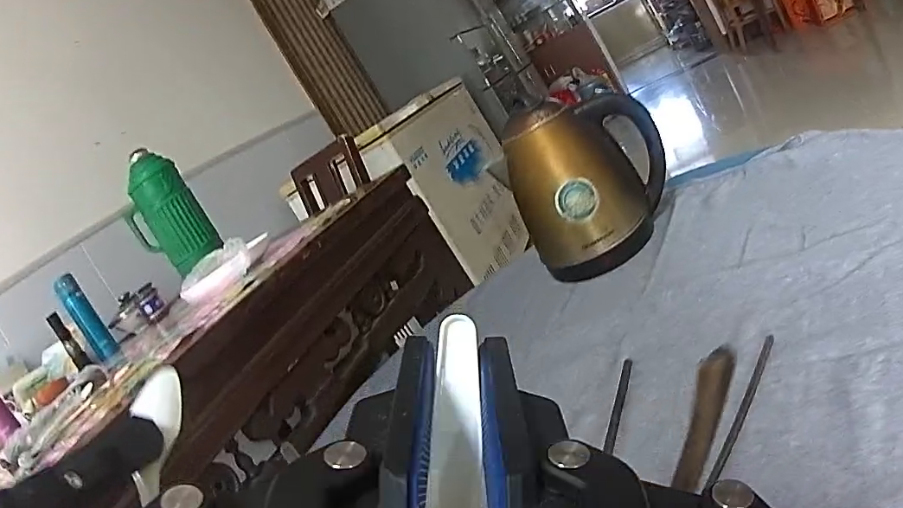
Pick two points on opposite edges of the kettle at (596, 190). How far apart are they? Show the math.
Actual size ≈ 20.1 cm
Opposite edges: (562, 105), (624, 261)
Size in pixels = sqrt((624 - 562)^2 + (261 - 105)^2) = 168 px
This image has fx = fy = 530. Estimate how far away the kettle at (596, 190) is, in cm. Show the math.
Distance from the camera = focal length * actual size / size in pixels = 530 * 20.1 / 168 = 63.4 cm
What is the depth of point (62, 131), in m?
1.407
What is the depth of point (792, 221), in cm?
46.4
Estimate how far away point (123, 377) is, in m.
0.599
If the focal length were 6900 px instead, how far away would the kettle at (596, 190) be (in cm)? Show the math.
Distance from the camera = focal length * actual size / size in pixels = 6900 * 20.1 / 168 = 825.5 cm
